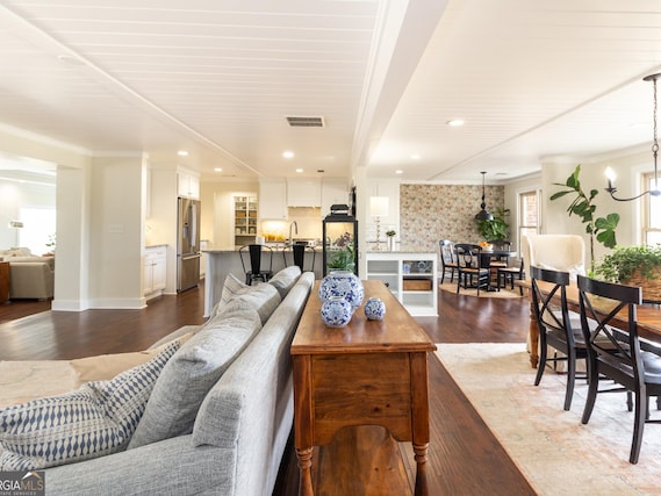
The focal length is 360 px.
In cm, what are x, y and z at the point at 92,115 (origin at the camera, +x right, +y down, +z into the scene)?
(-256, -143, 396)

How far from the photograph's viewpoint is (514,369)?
10.2ft

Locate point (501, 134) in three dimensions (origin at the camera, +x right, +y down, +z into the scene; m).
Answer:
(2.20, -1.46, 4.51)

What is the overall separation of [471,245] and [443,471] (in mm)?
6270

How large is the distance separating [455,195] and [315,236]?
3.77 meters

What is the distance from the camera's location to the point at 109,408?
1.07 meters

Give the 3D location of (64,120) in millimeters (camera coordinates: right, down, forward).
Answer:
(-2998, -1444, 4162)

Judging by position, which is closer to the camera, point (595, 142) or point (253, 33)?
point (253, 33)

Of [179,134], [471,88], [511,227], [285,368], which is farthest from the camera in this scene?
[511,227]

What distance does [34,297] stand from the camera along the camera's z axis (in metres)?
6.35

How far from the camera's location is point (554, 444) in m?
2.02

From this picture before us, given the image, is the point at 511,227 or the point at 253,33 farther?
the point at 511,227

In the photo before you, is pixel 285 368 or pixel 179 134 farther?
pixel 179 134

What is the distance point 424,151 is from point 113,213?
4992 mm

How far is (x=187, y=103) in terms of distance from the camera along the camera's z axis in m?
3.50

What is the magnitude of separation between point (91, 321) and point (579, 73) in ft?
20.0

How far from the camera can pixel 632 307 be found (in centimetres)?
180

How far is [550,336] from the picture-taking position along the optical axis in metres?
2.67

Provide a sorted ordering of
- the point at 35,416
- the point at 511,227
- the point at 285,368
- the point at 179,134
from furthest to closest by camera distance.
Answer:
1. the point at 511,227
2. the point at 179,134
3. the point at 285,368
4. the point at 35,416

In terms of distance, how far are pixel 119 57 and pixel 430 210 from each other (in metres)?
7.69

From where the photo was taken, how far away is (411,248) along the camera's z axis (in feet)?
29.9

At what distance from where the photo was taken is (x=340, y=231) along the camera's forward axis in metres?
5.05

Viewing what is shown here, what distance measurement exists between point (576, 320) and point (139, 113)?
476 centimetres
